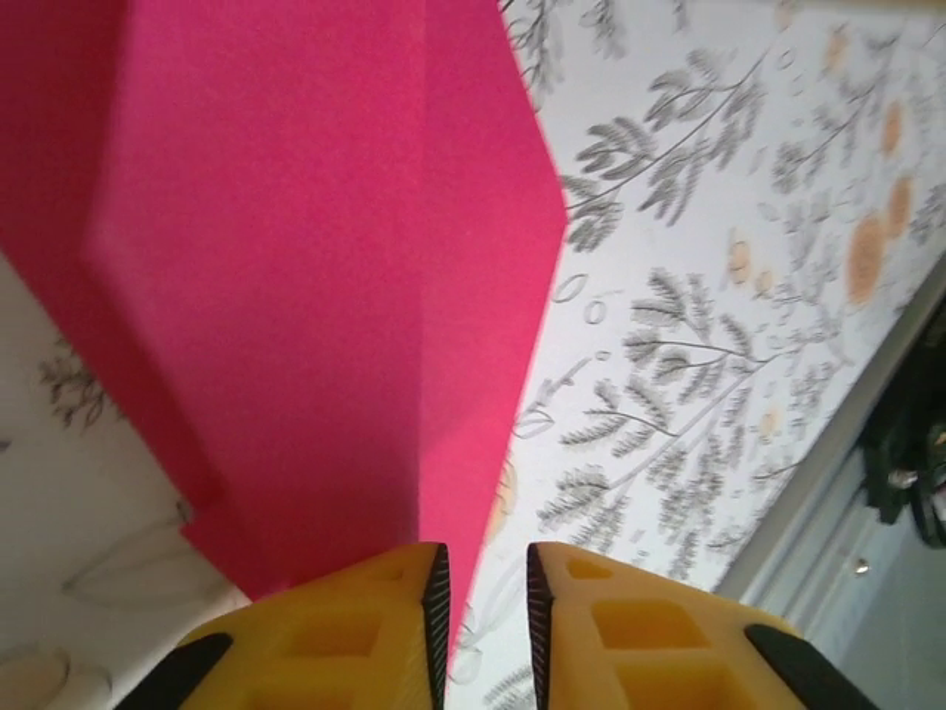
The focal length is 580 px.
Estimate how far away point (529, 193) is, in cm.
12.1
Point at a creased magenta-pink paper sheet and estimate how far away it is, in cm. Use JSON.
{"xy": [311, 403], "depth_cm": 8.9}
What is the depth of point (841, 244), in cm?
22.9
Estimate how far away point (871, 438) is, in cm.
28.0
